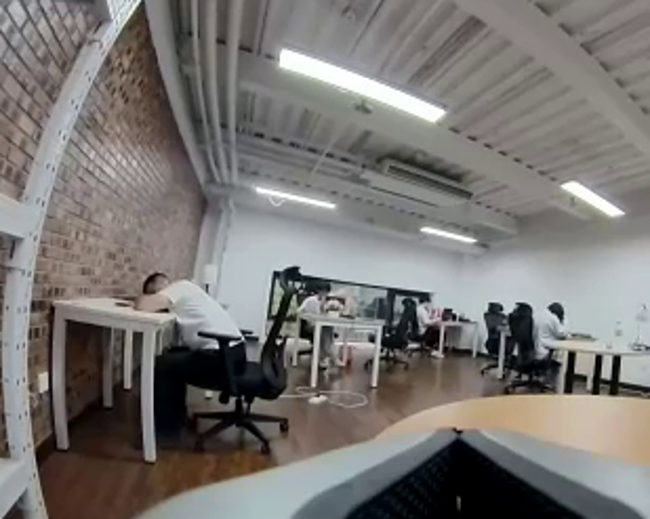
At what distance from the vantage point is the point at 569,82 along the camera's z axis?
152.2 centimetres

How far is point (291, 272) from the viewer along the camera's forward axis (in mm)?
1939

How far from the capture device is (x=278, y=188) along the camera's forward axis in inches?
177.35

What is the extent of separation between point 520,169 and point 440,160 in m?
0.98

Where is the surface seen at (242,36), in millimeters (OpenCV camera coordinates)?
(-749, -1727, 2342)

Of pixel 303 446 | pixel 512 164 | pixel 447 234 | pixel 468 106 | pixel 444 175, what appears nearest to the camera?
pixel 303 446

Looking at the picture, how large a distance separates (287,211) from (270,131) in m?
1.23

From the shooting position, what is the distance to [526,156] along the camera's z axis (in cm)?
298.4

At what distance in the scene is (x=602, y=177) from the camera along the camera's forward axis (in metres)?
2.81

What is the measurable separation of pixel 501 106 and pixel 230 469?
3.28 meters

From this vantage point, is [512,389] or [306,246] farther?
[306,246]

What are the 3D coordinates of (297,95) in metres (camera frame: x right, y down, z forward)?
(-0.288, -1.368, 2.615)

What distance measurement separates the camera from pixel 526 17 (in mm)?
1293

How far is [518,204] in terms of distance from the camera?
421.9 centimetres

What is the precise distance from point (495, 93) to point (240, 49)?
215.2cm

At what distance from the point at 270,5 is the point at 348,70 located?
87.5cm

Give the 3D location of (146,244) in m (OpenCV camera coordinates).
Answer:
(-1.536, -0.129, 2.764)

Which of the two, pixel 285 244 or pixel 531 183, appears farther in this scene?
pixel 285 244

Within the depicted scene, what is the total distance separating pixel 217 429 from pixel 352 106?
232.5cm

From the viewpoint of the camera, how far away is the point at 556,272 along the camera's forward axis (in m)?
3.78

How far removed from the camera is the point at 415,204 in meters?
4.61

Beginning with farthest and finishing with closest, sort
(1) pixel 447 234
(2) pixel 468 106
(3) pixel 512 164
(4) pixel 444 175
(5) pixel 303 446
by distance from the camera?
(1) pixel 447 234
(4) pixel 444 175
(3) pixel 512 164
(2) pixel 468 106
(5) pixel 303 446

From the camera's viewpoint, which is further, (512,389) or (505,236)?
(505,236)
